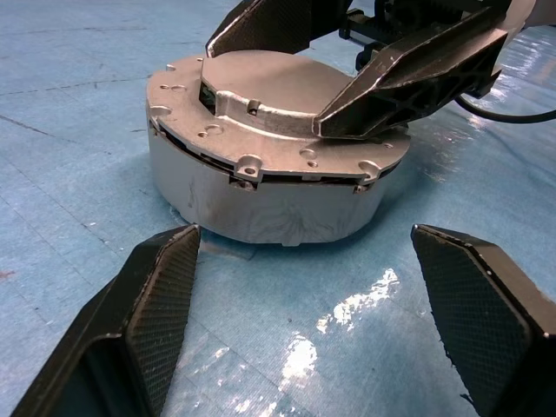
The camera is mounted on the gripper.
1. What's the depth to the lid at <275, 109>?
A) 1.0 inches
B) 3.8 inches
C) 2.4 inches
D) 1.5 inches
B) 3.8 inches
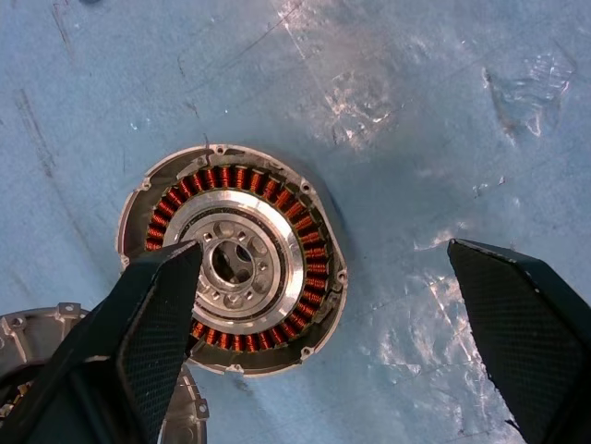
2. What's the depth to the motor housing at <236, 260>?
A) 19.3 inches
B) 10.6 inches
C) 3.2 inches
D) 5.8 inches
D) 5.8 inches
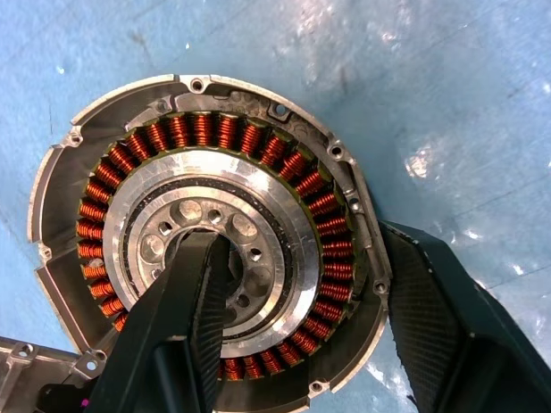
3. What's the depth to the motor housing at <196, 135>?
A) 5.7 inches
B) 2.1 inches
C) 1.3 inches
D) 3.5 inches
D) 3.5 inches
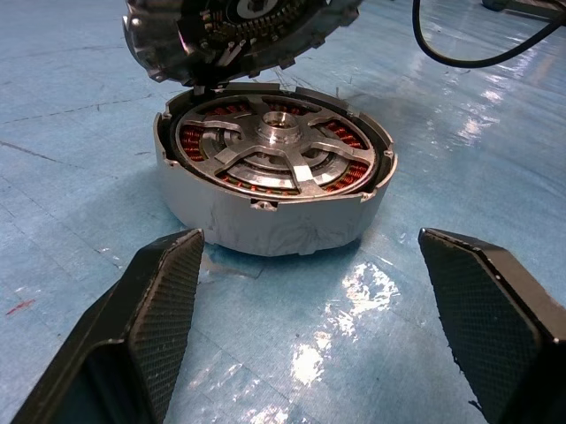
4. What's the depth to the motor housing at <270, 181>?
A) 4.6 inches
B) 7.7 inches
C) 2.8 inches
A) 4.6 inches
